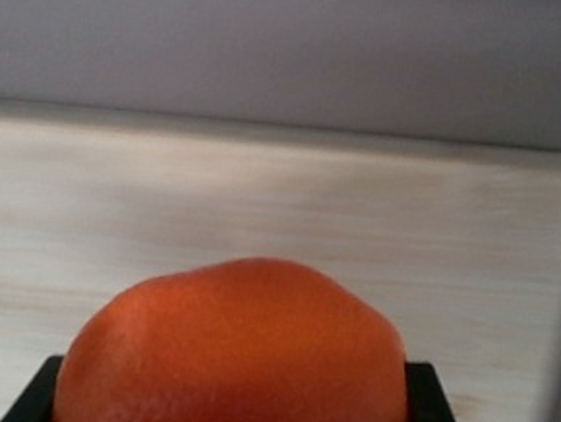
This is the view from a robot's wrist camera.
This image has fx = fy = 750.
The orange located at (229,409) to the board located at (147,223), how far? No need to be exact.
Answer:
12 centimeters
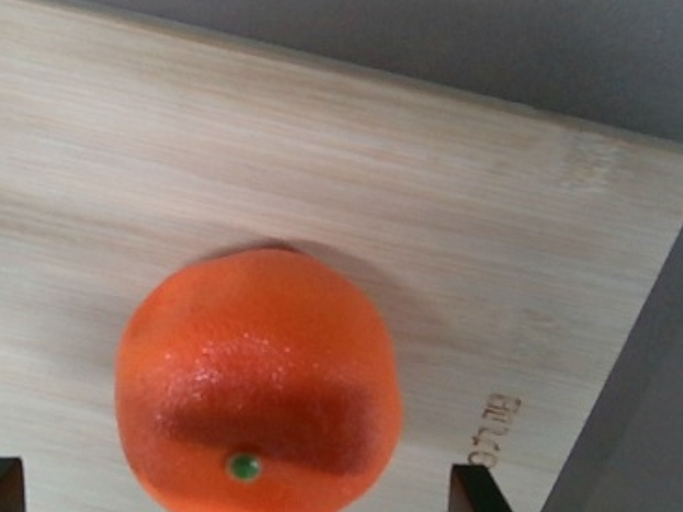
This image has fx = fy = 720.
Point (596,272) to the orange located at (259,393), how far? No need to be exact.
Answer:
10 centimeters
